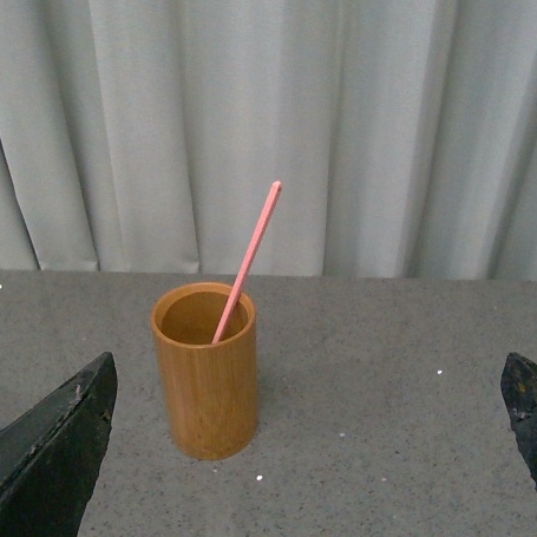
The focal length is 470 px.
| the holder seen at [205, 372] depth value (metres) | 0.345 |
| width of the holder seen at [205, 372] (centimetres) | 7.7 |
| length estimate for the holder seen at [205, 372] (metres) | 0.148 |
